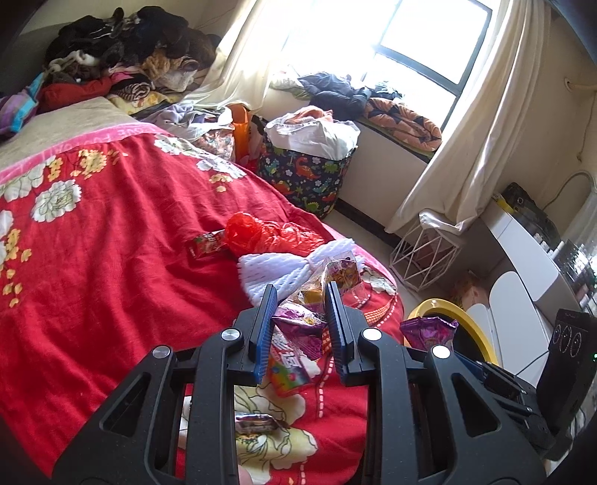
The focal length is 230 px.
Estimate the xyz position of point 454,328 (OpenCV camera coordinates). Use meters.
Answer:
(0.122, 0.070, 0.138)

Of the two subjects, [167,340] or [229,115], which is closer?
[167,340]

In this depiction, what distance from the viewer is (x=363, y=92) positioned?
125.6 cm

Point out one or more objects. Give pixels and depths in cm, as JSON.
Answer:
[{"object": "plastic bag", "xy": [269, 235], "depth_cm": 27.4}, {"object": "bed", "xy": [112, 239], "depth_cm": 20.8}]

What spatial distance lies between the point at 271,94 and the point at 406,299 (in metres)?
1.680

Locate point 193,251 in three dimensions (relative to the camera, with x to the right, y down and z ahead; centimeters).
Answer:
(-12.2, 1.6, 24.9)

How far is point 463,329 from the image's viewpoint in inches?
14.33

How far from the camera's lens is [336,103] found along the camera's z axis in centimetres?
127.0

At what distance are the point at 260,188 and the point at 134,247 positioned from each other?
26.8cm

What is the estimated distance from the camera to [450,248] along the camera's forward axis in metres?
1.137

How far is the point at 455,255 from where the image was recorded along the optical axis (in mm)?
1146

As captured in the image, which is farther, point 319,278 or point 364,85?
point 364,85

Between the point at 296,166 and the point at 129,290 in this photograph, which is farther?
the point at 296,166

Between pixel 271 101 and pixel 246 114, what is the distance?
0.255 metres

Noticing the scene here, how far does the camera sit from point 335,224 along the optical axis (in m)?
1.521

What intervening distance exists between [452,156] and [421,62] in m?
1.235

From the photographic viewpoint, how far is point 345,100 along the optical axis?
125.5cm

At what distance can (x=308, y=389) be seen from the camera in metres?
0.193
